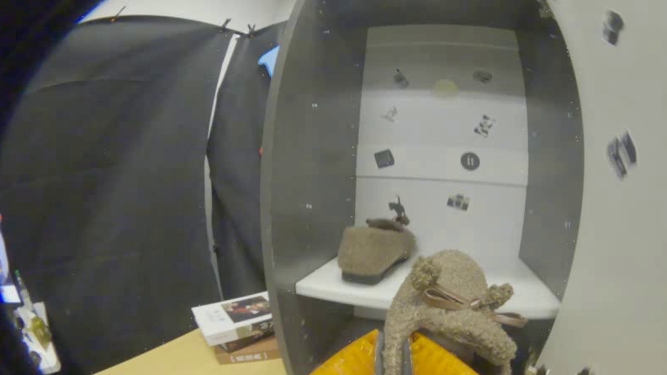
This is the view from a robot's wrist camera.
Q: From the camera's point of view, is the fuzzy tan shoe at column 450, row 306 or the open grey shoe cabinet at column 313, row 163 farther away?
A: the open grey shoe cabinet
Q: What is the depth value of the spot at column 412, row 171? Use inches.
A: approx. 20.2 inches
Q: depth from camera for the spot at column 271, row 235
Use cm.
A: approx. 31.4 centimeters
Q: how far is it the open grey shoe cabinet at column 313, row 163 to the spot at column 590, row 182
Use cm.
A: approx. 35.5 centimeters
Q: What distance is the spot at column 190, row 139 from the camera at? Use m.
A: approx. 0.949 meters
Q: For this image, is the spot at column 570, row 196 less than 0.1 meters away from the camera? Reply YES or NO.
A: NO
